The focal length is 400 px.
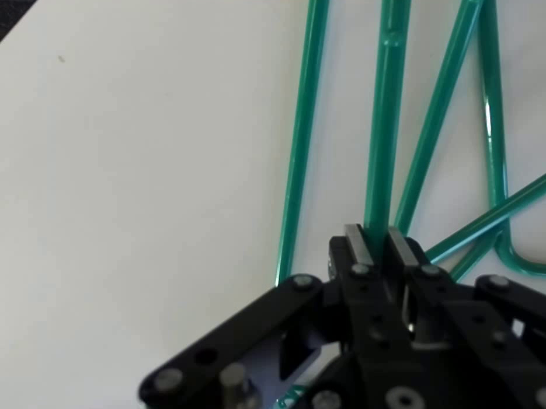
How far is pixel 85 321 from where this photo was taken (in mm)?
281

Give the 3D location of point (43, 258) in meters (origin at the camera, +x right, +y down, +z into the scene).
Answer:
(-0.145, 0.034, 0.261)

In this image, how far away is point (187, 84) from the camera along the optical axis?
20.4 centimetres

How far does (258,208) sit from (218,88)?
69mm

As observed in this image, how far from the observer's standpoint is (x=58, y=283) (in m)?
0.269

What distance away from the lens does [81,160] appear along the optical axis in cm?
22.8

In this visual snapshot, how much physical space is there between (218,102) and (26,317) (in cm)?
20.7

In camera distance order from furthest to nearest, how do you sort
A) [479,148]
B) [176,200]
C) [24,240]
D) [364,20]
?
[24,240] → [176,200] → [479,148] → [364,20]

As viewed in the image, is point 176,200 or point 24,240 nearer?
point 176,200

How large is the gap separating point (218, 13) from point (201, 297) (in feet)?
0.554

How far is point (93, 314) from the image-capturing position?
27.7 centimetres

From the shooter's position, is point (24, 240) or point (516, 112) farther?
point (24, 240)

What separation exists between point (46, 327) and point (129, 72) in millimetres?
193

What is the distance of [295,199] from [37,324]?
0.683ft

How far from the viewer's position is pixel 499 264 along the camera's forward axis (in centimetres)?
22.7

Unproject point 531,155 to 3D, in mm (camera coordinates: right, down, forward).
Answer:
(134, -25, 200)

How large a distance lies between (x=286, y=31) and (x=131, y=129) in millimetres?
96

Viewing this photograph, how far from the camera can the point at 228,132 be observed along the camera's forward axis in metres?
0.213

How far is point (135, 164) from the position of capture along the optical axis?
226 millimetres

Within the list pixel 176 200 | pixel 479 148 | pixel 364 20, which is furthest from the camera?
pixel 176 200

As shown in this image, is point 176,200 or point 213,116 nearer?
point 213,116

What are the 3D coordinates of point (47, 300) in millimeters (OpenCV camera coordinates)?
(-150, 65, 276)

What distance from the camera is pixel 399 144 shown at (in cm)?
20.7
